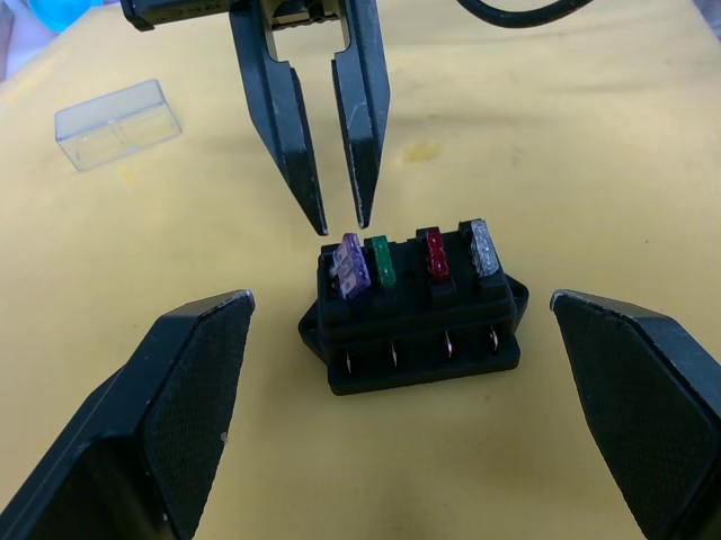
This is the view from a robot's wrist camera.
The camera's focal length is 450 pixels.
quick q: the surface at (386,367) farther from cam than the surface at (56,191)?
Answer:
No
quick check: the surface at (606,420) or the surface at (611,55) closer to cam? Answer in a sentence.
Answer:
I'd say the surface at (606,420).
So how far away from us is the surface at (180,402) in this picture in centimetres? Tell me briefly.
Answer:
About 7 cm from the camera.
